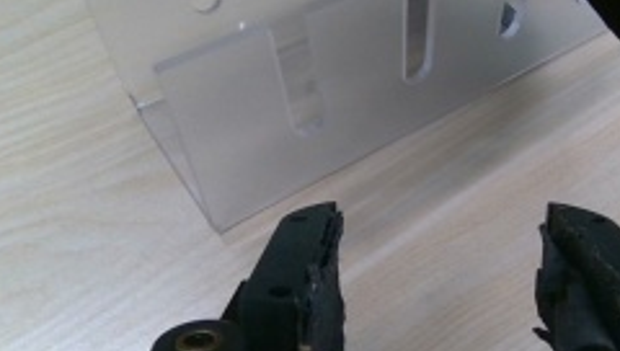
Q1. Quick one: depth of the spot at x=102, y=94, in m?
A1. 0.224

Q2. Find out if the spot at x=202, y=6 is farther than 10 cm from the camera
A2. yes

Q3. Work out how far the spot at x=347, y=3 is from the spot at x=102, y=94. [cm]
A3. 12.1

